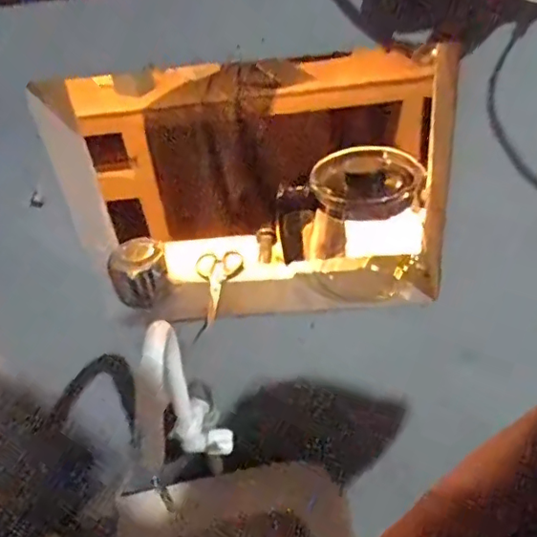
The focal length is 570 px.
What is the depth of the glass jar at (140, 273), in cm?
72.5
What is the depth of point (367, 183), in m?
0.640
